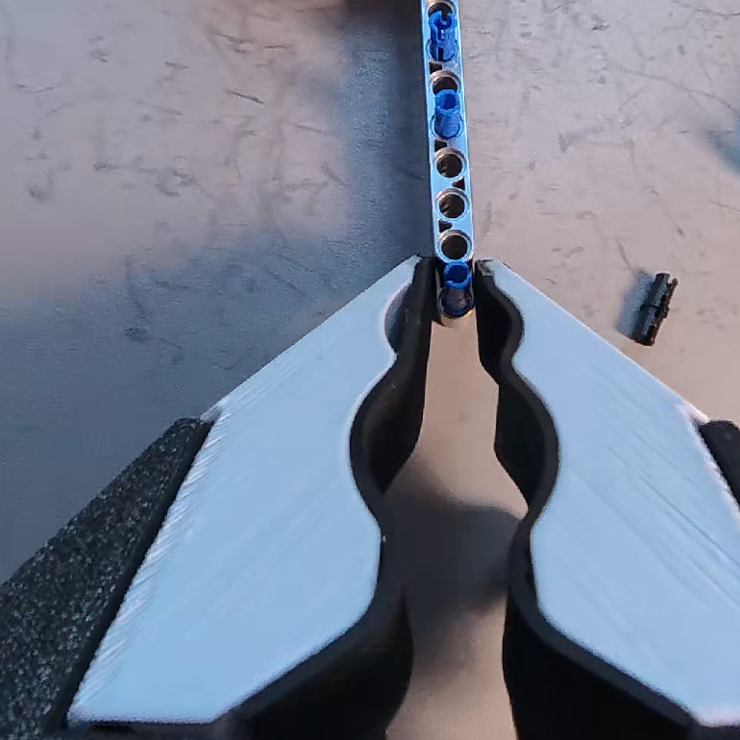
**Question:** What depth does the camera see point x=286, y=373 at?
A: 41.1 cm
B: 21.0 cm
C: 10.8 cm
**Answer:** C

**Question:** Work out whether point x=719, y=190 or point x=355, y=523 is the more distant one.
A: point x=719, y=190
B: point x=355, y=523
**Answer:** A

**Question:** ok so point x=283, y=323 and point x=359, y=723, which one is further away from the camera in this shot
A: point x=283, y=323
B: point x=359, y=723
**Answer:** A

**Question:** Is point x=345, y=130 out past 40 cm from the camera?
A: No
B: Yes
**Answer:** A

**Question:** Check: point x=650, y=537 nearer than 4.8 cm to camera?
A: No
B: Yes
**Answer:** A

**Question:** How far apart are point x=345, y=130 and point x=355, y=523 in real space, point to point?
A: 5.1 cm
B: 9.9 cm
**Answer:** B

